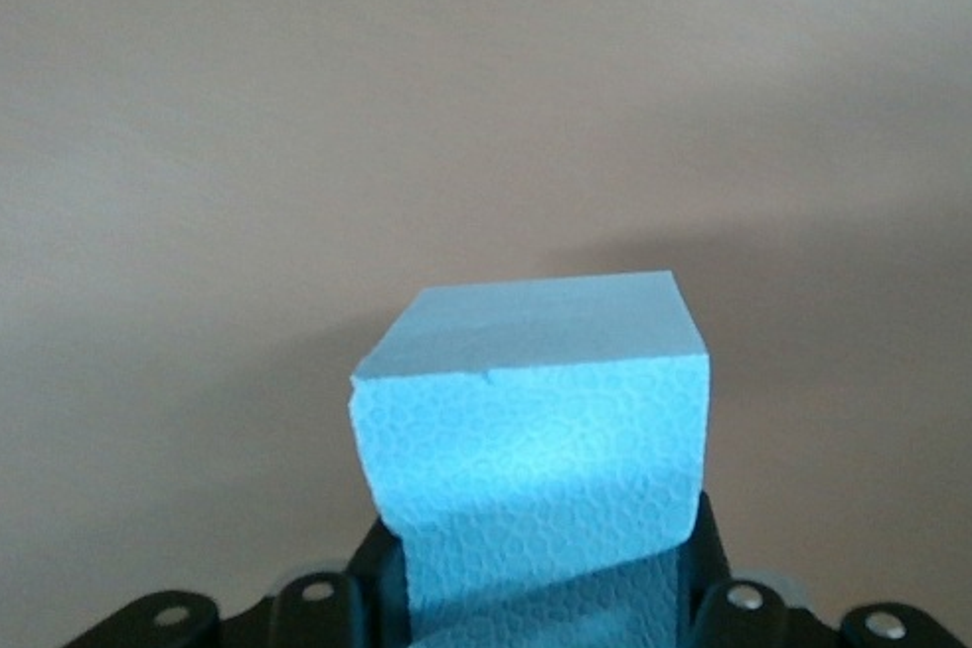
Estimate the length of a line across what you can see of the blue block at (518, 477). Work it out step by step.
Actual span: about 5.6 cm
Endpoints: (371, 488), (700, 465)
Span in pixels = sqrt((700 - 371)^2 + (488 - 465)^2) = 330 px
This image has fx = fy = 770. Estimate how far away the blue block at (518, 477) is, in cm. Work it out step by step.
Depth = focal length * actual span / span in pixels = 770 * 5.6 / 330 = 13.1 cm
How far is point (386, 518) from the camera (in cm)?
13.2
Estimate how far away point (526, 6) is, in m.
0.24
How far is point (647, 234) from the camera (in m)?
0.25
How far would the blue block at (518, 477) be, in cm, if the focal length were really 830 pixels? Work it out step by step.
Depth = focal length * actual span / span in pixels = 830 * 5.6 / 330 = 14.1 cm
